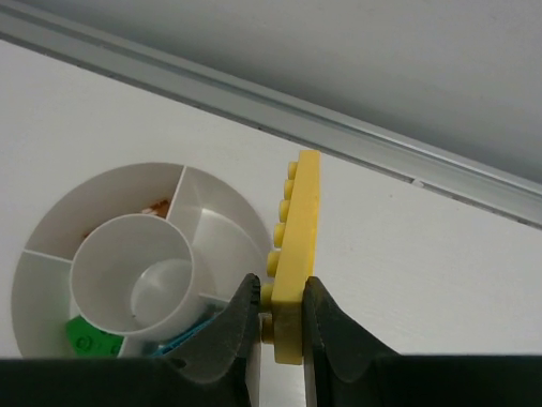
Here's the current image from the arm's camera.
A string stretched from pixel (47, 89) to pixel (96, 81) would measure 0.044 m.
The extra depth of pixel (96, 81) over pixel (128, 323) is 0.138 m.
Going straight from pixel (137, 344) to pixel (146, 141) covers 0.197 m.
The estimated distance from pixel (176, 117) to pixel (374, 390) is 0.367 m.
